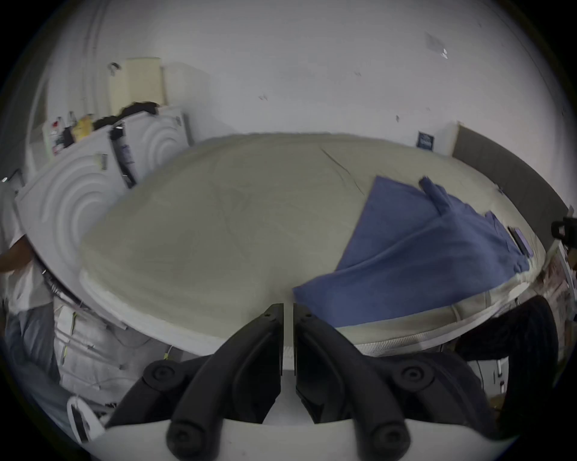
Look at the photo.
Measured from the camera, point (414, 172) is 51.0 cm away.
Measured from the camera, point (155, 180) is 50.0 cm away.
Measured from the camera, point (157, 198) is 40.4 cm away.
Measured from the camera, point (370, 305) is 19.5 cm away.
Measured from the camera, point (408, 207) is 33.3 cm away.
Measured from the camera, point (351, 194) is 37.7 cm away.
